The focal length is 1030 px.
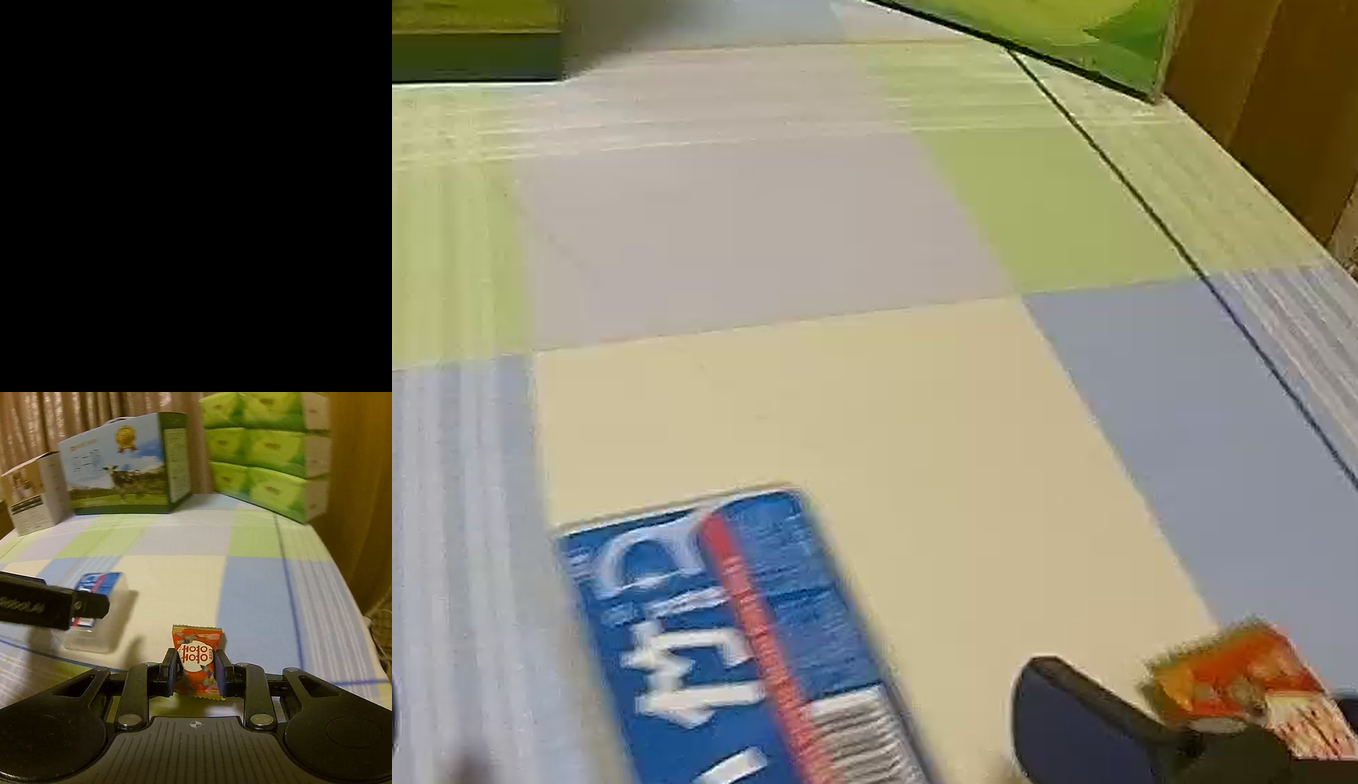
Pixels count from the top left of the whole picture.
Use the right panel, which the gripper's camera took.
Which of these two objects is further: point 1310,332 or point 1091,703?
point 1310,332

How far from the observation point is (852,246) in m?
0.316

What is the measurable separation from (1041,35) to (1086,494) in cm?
25.3

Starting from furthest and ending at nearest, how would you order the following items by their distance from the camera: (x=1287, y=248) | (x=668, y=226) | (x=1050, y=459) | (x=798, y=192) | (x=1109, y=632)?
(x=1287, y=248), (x=798, y=192), (x=668, y=226), (x=1050, y=459), (x=1109, y=632)

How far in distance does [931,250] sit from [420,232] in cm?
15.7

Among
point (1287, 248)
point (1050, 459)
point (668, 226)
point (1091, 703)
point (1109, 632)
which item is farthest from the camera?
point (1287, 248)

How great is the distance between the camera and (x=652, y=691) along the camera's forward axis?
0.138 metres

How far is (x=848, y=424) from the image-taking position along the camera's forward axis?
261 mm

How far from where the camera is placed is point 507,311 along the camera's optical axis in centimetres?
26.7

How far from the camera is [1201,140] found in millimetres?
422

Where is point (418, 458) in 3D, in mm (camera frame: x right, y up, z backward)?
(-106, -15, -225)

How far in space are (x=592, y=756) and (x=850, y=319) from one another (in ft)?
0.484

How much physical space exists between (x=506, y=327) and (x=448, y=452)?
4.7 centimetres

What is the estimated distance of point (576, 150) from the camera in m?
0.329

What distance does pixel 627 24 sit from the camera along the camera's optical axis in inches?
16.05

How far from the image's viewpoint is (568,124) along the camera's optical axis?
0.340 metres

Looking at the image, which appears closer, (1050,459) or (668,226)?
(1050,459)

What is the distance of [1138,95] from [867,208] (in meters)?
0.173

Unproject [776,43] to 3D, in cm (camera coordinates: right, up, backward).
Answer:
(-3.8, 14.6, -41.4)

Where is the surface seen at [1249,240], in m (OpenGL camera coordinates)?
(0.142, 0.056, -0.370)

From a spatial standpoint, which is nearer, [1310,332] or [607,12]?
[1310,332]

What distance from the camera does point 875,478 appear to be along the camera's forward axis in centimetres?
25.0

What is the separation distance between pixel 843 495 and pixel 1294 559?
0.401ft
